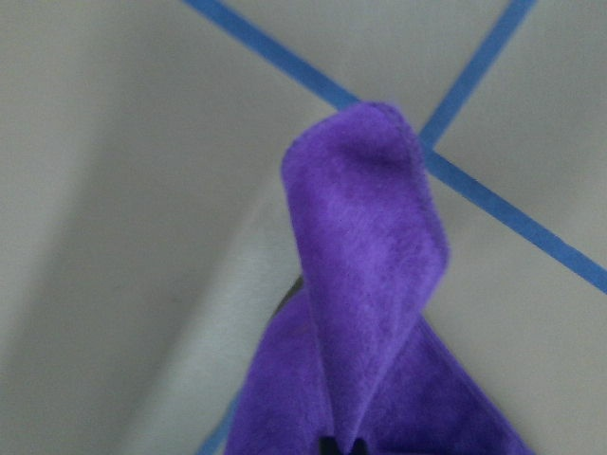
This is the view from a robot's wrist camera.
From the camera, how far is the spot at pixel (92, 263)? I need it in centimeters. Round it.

24

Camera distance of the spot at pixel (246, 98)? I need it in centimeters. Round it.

22

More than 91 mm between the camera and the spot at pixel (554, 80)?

Yes

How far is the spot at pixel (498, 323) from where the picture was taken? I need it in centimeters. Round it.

24

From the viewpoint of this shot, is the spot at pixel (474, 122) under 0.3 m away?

Yes

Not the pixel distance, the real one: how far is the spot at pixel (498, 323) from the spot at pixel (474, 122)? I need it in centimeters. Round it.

11

